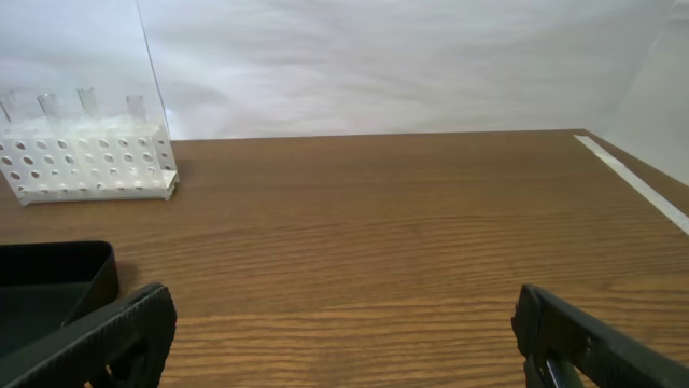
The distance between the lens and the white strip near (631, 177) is 0.530 m.
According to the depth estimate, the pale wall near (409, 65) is 0.583 m from the camera.
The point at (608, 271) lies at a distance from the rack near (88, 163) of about 0.592 m.
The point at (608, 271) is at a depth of 0.359 m.
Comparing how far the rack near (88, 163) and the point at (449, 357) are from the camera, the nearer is the point at (449, 357).
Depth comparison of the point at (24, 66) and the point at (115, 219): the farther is the point at (24, 66).
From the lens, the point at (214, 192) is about 0.468 m away.
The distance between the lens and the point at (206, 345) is 0.278 m.
